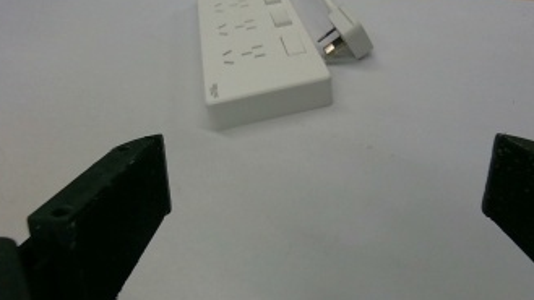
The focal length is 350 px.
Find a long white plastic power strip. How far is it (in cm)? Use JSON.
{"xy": [267, 73], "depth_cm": 24.4}
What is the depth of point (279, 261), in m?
0.17
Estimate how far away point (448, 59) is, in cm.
27.8
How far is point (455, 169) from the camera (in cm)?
20.0
